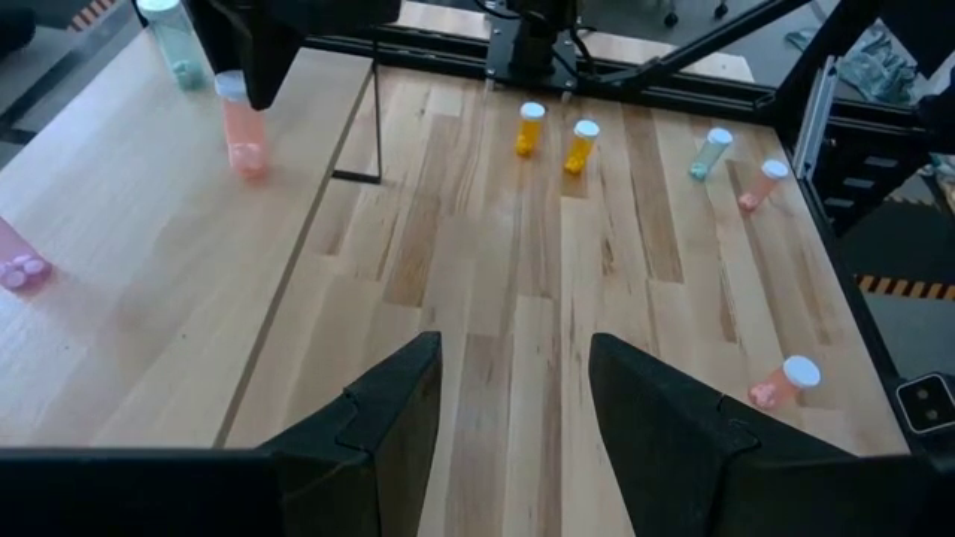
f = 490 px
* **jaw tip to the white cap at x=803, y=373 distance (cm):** 38.5
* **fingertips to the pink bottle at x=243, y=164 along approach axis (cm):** 24.0
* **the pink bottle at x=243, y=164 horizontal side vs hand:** left
